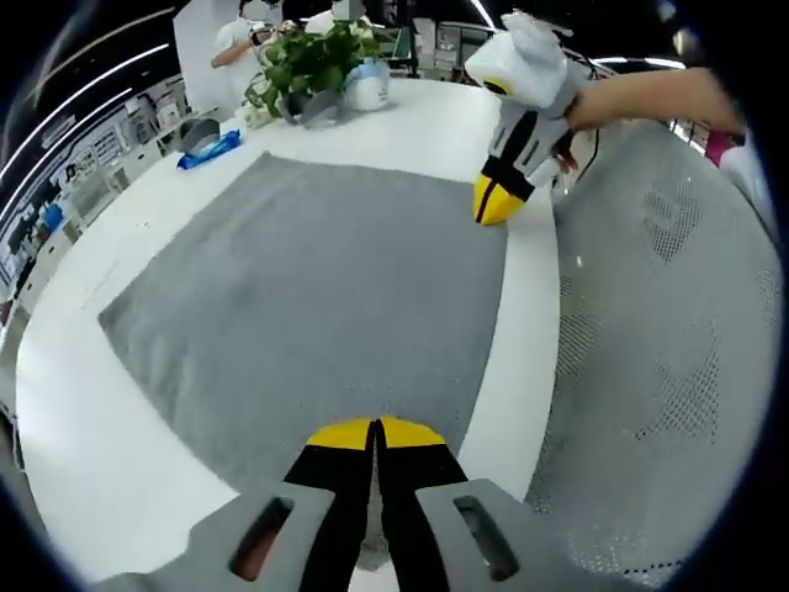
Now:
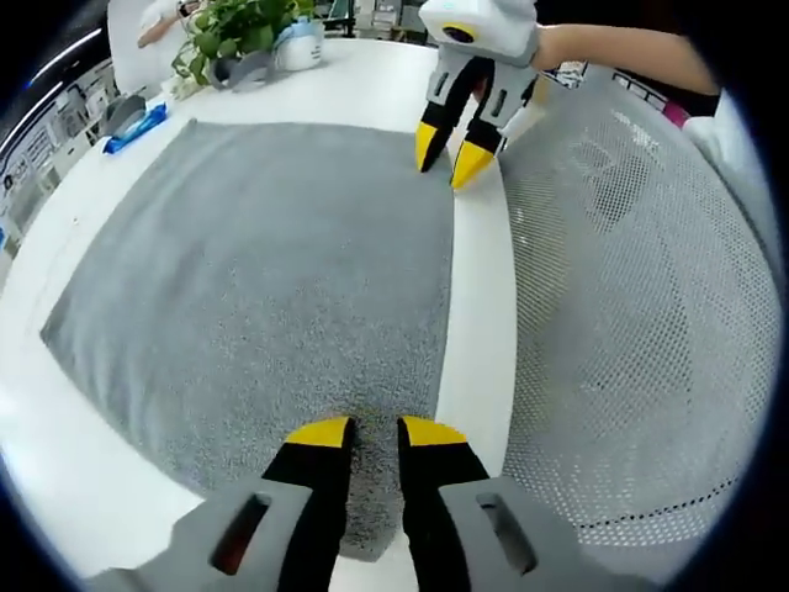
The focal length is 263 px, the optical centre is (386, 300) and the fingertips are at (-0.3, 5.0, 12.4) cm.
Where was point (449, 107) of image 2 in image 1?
[504, 160]
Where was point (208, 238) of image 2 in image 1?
[273, 261]
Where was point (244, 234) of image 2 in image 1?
[307, 263]
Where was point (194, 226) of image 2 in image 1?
[260, 249]
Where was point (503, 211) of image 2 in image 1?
[553, 259]
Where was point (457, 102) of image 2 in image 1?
[511, 155]
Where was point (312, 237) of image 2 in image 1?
[369, 273]
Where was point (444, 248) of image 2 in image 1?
[492, 293]
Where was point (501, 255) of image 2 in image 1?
[546, 301]
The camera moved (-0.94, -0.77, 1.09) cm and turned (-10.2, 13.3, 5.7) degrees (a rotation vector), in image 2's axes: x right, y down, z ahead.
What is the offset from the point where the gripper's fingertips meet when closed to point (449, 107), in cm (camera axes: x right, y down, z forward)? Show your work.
In image 1: (504, 160)
Lens distortion: too large to triangulate
Depth ≈ 18.1 cm
Right of the camera ≈ 5.6 cm
Down from the camera ≈ -17.0 cm
From the fingertips = (right, down, depth) - fingertips = (5.6, -17.0, 18.1) - (-0.3, 5.0, 12.4) = (5.9, -22.0, 5.7) cm
Would closing now pinch that exact spot? no
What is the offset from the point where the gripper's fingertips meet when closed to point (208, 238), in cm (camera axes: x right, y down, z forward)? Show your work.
In image 1: (273, 261)
Lens distortion: too large to triangulate
Depth ≈ 16.2 cm
Right of the camera ≈ -13.5 cm
Down from the camera ≈ -4.7 cm
From the fingertips = (right, down, depth) - fingertips = (-13.5, -4.7, 16.2) - (-0.3, 5.0, 12.4) = (-13.2, -9.7, 3.8) cm
Would closing now pinch that exact spot? no
